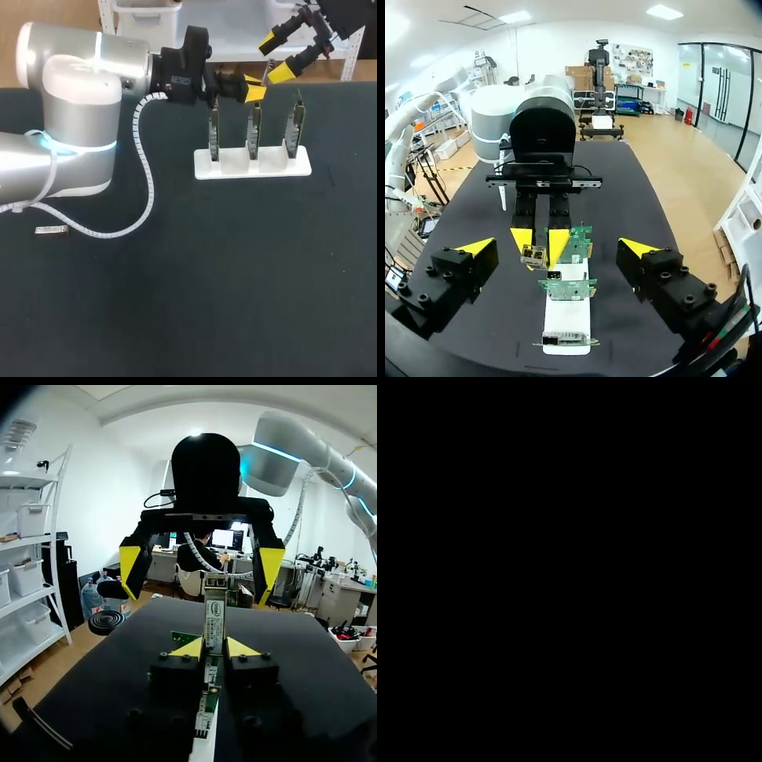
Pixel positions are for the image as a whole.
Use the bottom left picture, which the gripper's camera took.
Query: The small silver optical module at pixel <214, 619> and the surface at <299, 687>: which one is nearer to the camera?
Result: The small silver optical module at pixel <214, 619>.
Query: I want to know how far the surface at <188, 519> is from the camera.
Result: 16.5 cm.
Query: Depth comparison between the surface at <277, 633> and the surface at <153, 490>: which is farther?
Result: The surface at <153, 490>.
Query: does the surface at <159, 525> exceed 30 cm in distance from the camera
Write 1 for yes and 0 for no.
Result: 0
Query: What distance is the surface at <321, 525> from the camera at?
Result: 222.7 cm.
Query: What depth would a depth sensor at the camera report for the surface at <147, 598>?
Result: 251.0 cm.
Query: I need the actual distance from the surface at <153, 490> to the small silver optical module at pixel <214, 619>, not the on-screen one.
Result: 351.1 cm.
